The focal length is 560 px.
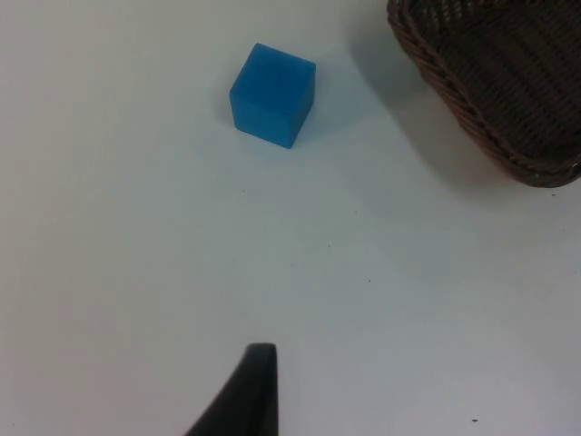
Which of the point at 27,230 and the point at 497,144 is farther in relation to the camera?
the point at 27,230

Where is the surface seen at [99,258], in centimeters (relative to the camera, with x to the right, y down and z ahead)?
(-14.3, 2.2, 41.2)

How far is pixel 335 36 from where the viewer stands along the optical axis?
0.48 m

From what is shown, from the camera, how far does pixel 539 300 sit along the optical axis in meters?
0.40

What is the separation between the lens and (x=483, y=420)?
37.4 centimetres

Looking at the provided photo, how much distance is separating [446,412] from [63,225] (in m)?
0.31

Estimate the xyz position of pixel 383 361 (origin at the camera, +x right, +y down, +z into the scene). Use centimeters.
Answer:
(6.2, 9.3, 38.7)

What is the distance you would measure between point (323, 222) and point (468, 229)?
109 millimetres

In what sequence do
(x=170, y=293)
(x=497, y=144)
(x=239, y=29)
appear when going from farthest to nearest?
(x=239, y=29), (x=170, y=293), (x=497, y=144)

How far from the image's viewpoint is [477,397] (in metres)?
0.38

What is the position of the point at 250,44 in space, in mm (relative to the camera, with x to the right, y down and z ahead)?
(-38, -157, 479)

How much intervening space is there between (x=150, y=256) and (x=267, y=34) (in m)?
0.22

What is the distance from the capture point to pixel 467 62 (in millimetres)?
457

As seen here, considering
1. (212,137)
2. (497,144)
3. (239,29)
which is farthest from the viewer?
(239,29)

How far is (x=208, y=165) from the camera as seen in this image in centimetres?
43.9

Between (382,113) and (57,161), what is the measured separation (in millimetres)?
261

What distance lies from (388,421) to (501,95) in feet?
0.87

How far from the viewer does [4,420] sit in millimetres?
372

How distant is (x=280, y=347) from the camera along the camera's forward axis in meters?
0.39

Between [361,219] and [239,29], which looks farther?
[239,29]

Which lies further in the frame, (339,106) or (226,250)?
(339,106)

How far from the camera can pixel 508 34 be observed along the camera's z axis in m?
0.47

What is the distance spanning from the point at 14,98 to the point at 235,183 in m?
0.20
